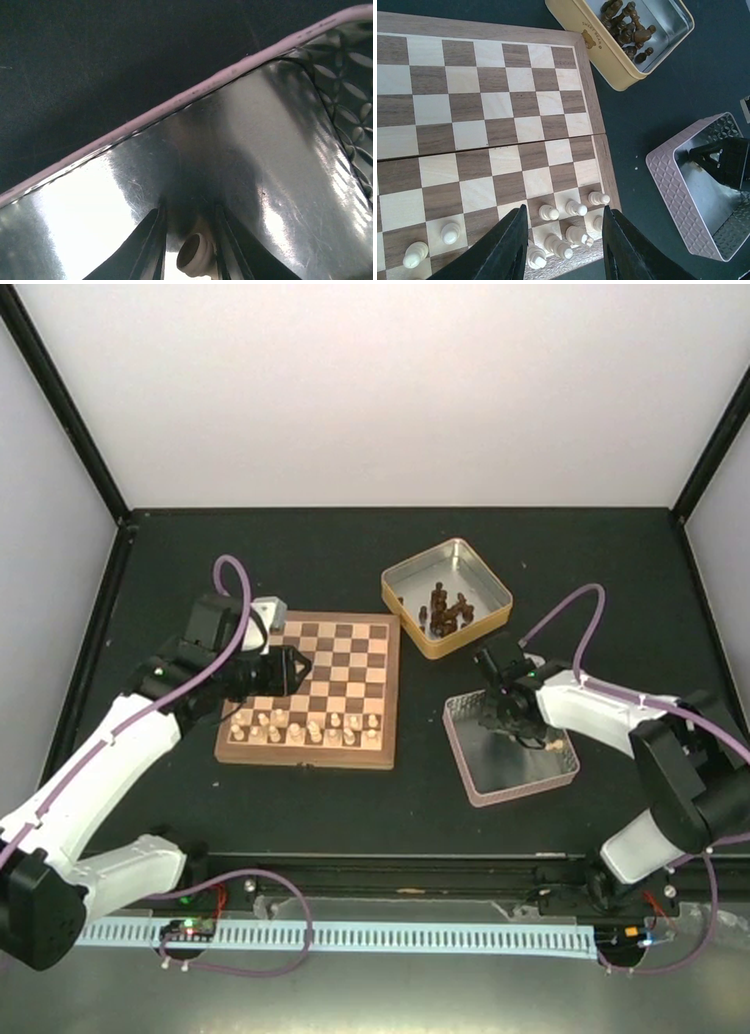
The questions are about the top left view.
Looking through the wrist camera, the vertical separation between the gripper's forward line and the tin located at (x=175, y=105) is 4 cm up.
In the gripper's forward direction, the gap from the tips to the tin located at (x=175, y=105) measures 2 cm.
